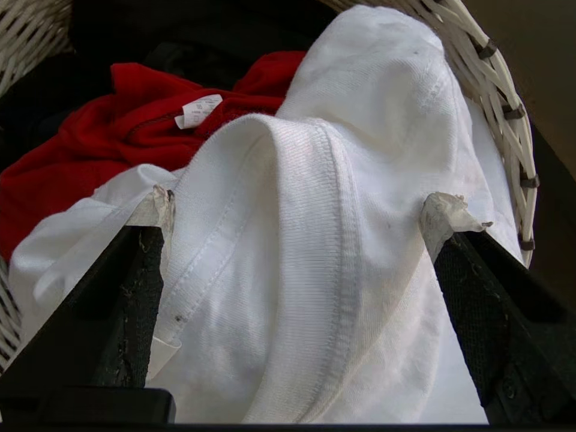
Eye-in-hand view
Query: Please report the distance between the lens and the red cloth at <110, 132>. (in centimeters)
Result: The camera is 21.4 centimeters from the red cloth at <110, 132>.
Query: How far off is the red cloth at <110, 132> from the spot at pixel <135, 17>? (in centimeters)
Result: My estimate is 7.5 centimeters.
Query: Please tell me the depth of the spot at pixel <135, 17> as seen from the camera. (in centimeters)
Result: 23.1 centimeters.
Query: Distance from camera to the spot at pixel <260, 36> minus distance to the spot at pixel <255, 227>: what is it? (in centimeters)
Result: It's 12.6 centimeters deeper.
